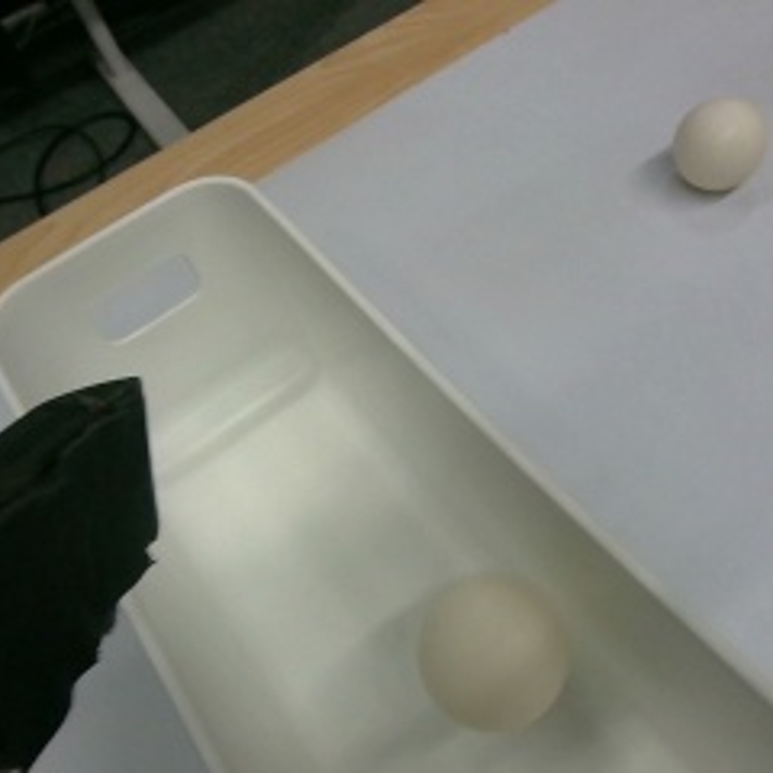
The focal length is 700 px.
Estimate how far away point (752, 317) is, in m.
0.29
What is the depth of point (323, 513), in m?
0.27
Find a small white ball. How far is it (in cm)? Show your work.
Position in the image: (719, 133)
Opposite edges: (674, 146), (764, 146)
Apparent size = 764 - 674 = 90 px
Real size ≈ 3.8 cm
Depth = focal length · real size / apparent size = 700 · 3.8 / 90 = 29.6 cm
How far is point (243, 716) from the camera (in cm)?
21.7
